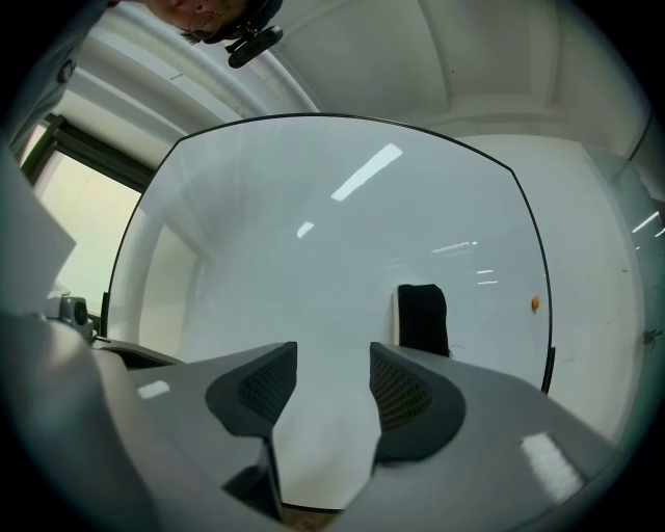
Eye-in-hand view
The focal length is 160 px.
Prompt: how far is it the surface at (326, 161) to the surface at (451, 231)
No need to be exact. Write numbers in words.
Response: two hundred seventy-seven millimetres

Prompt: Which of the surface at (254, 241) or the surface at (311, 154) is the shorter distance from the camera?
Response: the surface at (254, 241)

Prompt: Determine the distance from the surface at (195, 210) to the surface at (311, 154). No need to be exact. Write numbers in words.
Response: two hundred sixty-four millimetres

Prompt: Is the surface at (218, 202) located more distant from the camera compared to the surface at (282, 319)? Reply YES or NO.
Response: YES

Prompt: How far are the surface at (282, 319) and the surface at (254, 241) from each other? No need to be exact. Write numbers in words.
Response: one hundred twenty-seven millimetres

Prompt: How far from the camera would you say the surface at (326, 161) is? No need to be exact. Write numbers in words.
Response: two hundred eighty-four millimetres

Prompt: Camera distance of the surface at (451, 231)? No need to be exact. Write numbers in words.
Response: two hundred fifty millimetres

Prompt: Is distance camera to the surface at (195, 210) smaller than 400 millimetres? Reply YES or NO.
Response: YES

